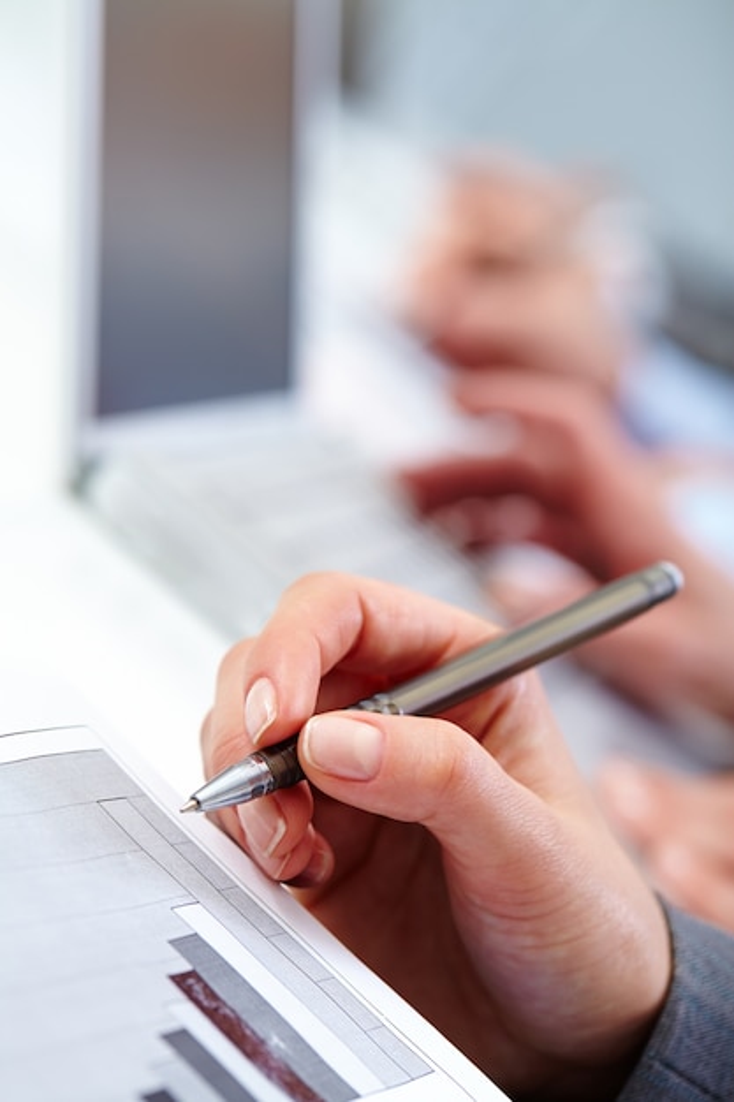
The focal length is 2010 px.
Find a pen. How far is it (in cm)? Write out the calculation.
Location: (460, 678)
Edges: (182, 808), (678, 573)
Size in pixels = √((678 - 182)² + (808 - 573)²) = 549 px
Real size ≈ 13.2 cm
Depth = focal length × real size / size in pixels = 2010 × 13.2 / 549 = 48.3 cm
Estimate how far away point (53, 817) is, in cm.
43.2
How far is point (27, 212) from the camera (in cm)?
64.2
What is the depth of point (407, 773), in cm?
43.0
